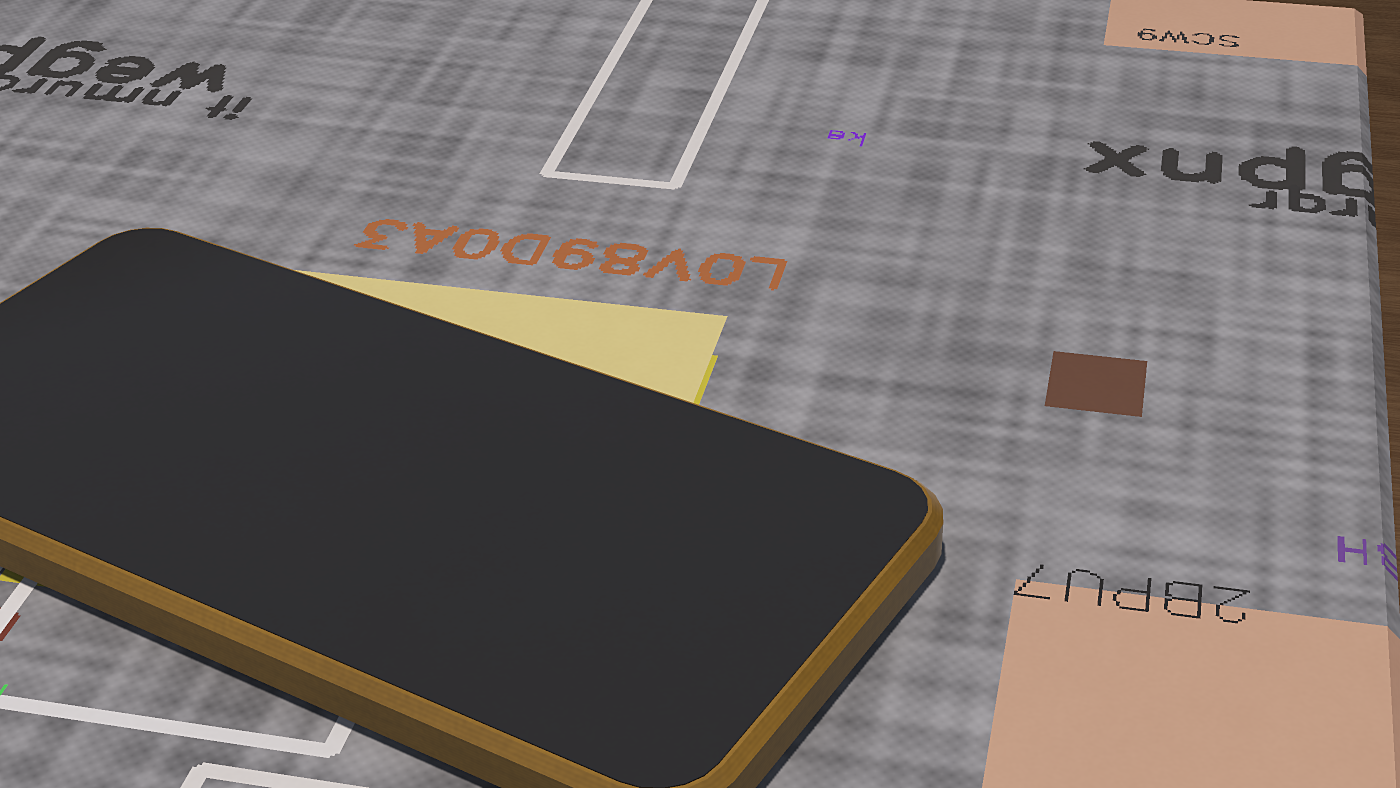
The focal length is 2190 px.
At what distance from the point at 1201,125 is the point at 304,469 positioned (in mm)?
176

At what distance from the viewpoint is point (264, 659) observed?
0.259 metres

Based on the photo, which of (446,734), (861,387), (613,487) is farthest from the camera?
(861,387)

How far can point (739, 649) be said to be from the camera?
0.255 meters

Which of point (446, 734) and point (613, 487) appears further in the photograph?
point (613, 487)

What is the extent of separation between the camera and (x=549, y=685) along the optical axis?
0.822 ft

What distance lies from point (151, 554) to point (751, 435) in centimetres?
7.8

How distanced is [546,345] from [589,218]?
38 mm

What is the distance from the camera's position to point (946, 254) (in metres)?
0.344

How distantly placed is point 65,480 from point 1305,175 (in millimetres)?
205

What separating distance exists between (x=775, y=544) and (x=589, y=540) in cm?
2.3

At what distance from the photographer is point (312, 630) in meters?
0.259

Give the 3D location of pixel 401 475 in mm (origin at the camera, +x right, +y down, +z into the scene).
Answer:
(-39, 11, 284)

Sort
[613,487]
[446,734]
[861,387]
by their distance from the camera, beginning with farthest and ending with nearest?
[861,387]
[613,487]
[446,734]

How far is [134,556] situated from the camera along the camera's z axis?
27.1 centimetres

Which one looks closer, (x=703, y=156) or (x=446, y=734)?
(x=446, y=734)

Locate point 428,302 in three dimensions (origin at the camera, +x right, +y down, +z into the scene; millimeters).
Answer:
(-41, -14, 335)

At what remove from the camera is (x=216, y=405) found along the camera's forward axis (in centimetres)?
29.8

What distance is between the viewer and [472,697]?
249 mm

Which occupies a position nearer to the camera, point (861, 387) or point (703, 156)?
point (861, 387)

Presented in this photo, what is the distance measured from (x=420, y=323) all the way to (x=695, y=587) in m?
0.072

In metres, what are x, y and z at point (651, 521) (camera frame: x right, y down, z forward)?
(-0.006, 0.016, 0.275)

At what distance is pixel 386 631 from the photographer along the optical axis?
259mm
